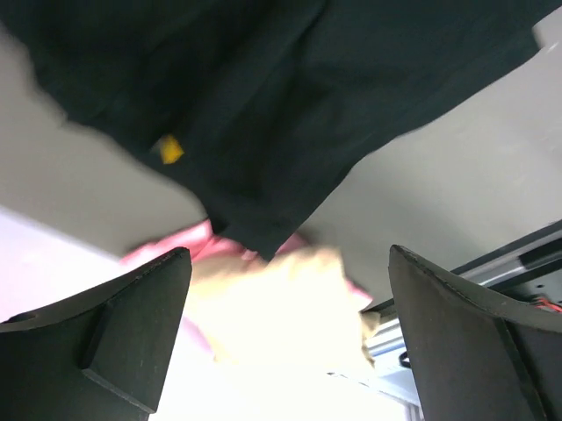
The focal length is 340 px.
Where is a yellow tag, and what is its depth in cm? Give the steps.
Location: (170, 149)
Edges: (162, 139), (176, 161)
Size in the image = √((176 - 162)² + (161 - 139)²) = 26 px
True size ≈ 1.8 cm
Depth = focal length × true size / size in the image = 340 × 1.8 / 26 = 23.5 cm
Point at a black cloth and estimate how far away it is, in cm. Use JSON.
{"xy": [276, 92], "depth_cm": 20.7}
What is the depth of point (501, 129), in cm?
22.6
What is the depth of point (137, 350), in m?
0.100
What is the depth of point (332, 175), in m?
0.226
